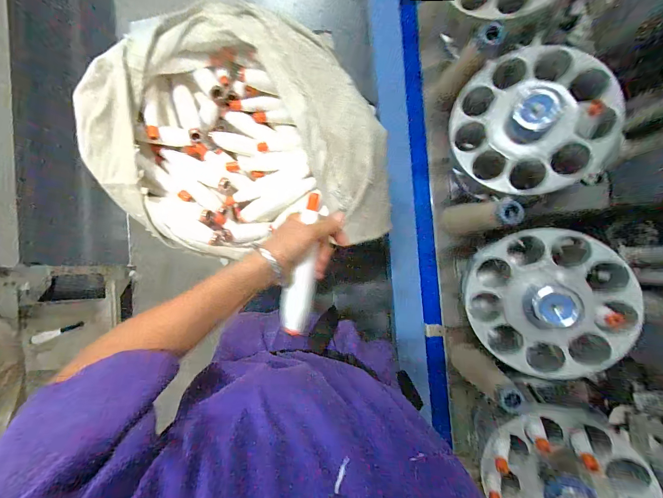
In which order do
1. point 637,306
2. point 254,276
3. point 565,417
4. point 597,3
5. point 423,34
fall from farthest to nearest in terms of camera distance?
1. point 423,34
2. point 597,3
3. point 565,417
4. point 637,306
5. point 254,276

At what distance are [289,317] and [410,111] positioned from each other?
0.952 m

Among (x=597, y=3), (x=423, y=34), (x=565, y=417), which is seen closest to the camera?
(x=565, y=417)

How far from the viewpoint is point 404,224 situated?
44.53 inches

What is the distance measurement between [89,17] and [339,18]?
1.147 meters

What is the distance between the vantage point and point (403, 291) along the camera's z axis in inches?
44.54

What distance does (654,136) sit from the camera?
1.708 ft

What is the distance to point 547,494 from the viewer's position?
476 millimetres

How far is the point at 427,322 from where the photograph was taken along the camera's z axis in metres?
1.070

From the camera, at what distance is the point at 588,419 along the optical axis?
510 mm

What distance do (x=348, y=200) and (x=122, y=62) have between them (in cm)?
47.6

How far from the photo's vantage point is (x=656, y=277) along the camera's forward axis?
553 millimetres

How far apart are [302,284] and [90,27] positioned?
69.76 inches

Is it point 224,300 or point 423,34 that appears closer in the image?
point 224,300

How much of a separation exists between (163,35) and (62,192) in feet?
4.137

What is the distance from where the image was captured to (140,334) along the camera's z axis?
33.0 cm

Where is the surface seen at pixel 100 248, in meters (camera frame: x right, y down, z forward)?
(-1.072, -0.003, 1.376)

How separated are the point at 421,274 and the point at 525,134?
0.666 meters

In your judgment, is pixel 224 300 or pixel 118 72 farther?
pixel 118 72

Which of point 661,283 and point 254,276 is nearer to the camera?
point 254,276

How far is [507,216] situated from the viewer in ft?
1.650

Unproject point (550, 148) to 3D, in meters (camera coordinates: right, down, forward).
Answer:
(0.352, -0.162, 0.476)

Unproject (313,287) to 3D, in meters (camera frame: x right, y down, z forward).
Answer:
(-0.025, 0.052, 0.403)
